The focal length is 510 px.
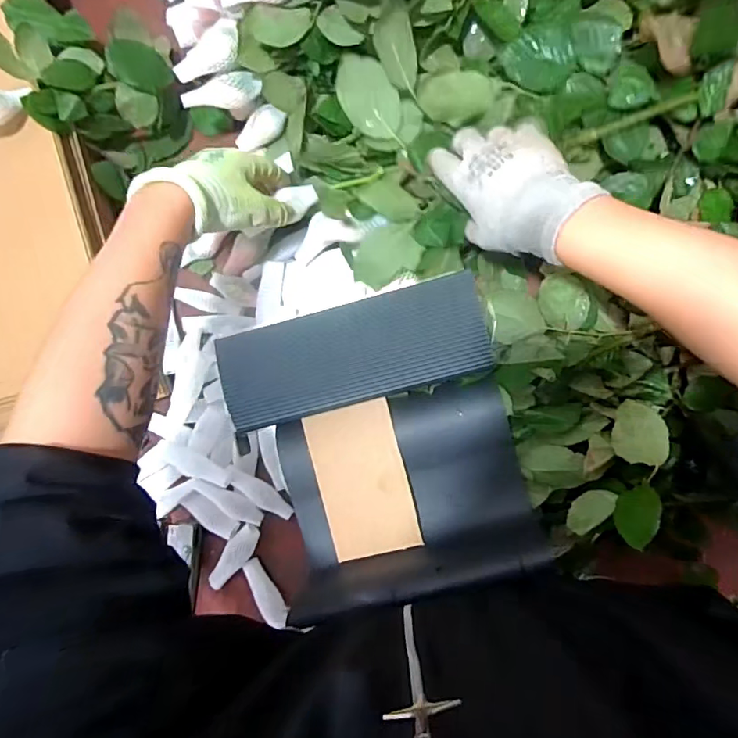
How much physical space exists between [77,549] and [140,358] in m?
0.134

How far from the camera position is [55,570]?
0.240 metres

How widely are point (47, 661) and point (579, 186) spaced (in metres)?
0.412

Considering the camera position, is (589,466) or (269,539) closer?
(589,466)

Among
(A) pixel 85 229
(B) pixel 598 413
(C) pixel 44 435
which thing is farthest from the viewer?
(A) pixel 85 229

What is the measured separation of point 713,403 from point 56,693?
47.9 cm

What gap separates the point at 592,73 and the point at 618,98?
0.034 m

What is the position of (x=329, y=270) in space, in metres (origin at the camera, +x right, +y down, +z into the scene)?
(-0.042, -0.106, 0.566)

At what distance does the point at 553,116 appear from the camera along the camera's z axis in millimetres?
447

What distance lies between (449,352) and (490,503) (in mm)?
146

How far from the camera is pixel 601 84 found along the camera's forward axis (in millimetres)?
460

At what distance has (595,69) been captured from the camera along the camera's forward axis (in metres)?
0.456

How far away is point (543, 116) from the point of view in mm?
449

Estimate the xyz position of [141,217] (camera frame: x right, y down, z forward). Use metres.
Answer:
(-0.163, -0.108, 0.385)

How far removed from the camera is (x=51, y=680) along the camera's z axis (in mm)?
218

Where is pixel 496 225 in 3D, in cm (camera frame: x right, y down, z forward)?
(10.1, -11.1, 40.1)

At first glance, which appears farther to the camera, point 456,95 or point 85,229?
point 85,229

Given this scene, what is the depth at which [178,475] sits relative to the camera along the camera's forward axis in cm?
59.1

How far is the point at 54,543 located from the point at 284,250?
1.330 ft

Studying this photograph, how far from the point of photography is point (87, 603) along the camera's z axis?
0.814 ft

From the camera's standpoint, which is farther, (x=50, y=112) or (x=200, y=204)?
(x=50, y=112)

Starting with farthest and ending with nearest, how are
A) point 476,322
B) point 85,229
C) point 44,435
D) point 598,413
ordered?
point 85,229
point 598,413
point 476,322
point 44,435

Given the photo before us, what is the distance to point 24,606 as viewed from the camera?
22.9cm
